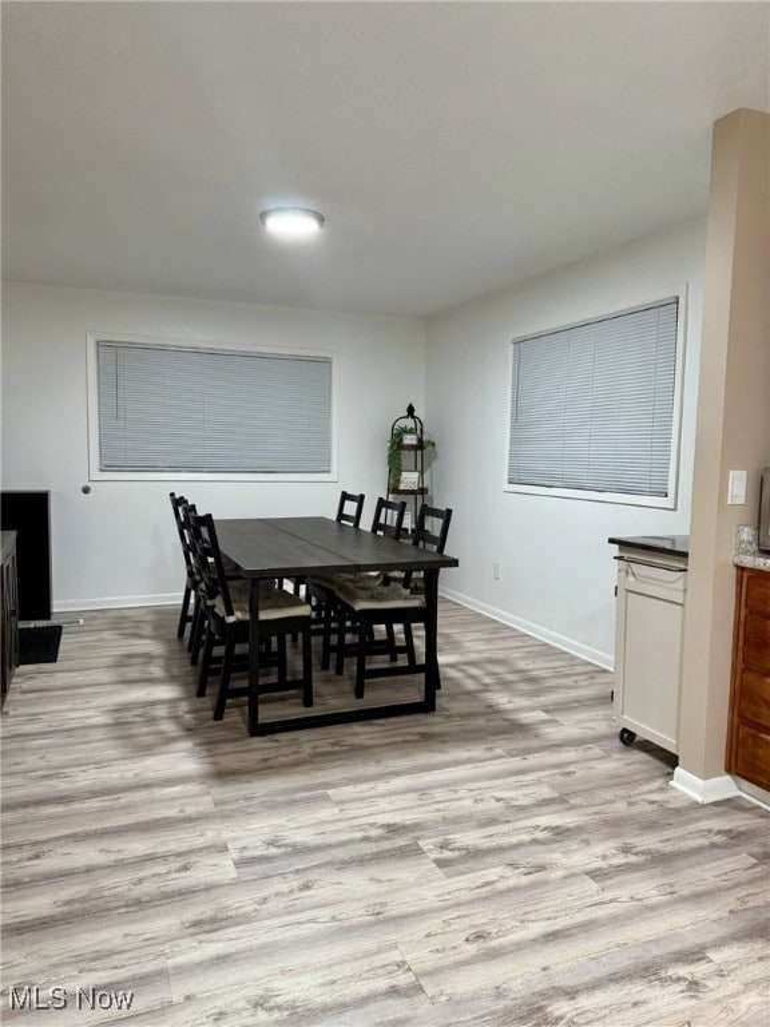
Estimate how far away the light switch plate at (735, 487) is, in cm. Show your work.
Edge pixels: (738, 470), (735, 505)
Real size ≈ 13.3 cm
Size in the image = √((738 - 735)² + (505 - 470)²) = 35 px
Focal length ≈ 690 px
Distance = focal length · real size / size in the image = 690 · 13.3 / 35 = 262.2 cm
